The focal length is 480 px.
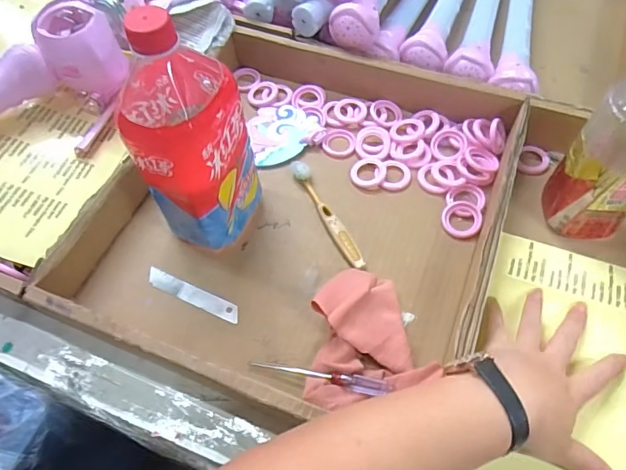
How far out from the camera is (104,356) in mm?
415

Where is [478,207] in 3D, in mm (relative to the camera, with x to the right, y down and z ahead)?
(162, -27, 470)

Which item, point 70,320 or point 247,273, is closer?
point 70,320

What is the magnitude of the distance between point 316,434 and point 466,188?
30.3 cm

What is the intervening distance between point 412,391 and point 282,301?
165 mm

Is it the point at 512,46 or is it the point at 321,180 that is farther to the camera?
the point at 512,46

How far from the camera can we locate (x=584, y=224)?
1.425 ft

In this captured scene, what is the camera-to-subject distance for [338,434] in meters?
0.277

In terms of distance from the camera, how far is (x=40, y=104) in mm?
519

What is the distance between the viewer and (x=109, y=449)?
482mm

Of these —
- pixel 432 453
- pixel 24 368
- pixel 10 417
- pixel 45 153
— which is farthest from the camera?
pixel 45 153

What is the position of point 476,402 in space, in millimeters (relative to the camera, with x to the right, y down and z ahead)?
(99, 102, 292)

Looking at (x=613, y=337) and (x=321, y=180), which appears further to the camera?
(x=321, y=180)

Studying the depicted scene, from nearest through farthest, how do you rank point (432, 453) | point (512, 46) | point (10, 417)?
point (432, 453) → point (10, 417) → point (512, 46)

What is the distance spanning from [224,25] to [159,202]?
252mm

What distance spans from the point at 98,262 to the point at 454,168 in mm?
366

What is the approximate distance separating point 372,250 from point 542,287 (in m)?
0.154

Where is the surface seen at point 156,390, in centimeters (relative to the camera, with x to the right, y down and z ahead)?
(-13.3, 13.2, 40.7)

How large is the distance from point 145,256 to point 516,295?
34.7 cm

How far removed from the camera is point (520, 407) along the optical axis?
0.290m

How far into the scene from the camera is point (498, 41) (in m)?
0.566

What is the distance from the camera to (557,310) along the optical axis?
415mm

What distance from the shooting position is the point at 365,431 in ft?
0.913
